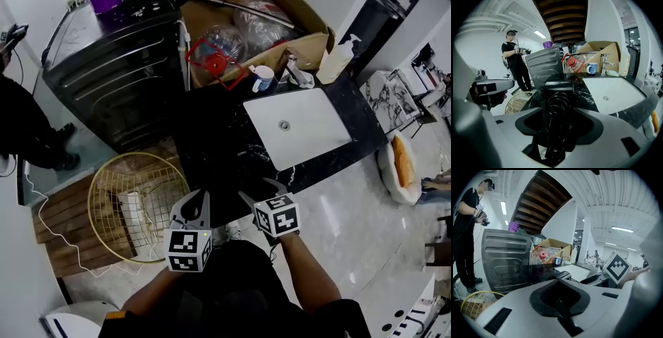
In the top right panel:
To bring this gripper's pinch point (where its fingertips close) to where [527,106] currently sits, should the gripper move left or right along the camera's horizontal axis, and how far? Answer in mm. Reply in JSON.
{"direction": "left", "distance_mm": 120}

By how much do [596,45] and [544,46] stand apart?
79.6 cm

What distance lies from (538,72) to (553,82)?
577mm

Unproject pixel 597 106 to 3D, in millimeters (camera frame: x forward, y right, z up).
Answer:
(131, 136, -79)

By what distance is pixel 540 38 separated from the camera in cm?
273.5

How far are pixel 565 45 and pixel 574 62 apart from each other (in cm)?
104.5

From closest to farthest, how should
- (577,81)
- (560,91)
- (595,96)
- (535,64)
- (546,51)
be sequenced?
(560,91) → (595,96) → (577,81) → (546,51) → (535,64)

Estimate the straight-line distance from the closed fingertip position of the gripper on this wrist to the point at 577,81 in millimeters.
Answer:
244

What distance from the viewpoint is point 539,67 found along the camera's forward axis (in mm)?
622

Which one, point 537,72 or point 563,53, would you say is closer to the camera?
point 563,53

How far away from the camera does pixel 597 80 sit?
0.931ft

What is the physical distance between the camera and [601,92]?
0.186 meters

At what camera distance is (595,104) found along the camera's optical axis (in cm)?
14.2

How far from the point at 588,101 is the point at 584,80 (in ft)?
0.623

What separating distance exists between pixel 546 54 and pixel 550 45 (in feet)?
1.197

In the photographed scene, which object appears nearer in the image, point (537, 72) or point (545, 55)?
point (545, 55)

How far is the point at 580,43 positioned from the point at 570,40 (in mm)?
1120

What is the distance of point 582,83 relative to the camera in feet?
0.901

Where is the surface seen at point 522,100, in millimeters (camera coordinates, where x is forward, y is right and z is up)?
(1086, -912, -441)

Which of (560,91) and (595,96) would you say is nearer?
(560,91)

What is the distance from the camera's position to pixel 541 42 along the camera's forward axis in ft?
9.557

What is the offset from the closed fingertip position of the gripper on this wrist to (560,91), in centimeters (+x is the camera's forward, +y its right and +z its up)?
(4.4, 1.6, 3.0)

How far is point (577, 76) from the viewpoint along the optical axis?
377mm

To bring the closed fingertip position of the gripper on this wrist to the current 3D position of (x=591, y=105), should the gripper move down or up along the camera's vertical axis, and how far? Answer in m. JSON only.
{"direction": "down", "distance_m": 0.023}

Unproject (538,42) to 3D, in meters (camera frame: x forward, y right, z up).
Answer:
(2.662, -1.320, 2.761)

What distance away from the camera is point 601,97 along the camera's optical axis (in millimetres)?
162

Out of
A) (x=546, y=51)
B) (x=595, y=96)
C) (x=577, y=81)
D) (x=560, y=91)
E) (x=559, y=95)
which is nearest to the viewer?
(x=559, y=95)
